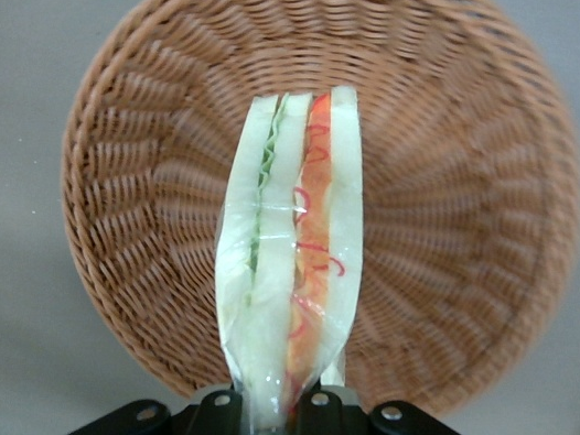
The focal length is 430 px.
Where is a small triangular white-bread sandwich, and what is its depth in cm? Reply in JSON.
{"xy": [289, 245], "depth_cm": 14.1}
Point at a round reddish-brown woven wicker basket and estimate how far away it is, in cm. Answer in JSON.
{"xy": [473, 184], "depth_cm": 26.2}
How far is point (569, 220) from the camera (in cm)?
21.9
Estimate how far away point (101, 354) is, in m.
0.348
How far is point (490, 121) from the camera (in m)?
0.237
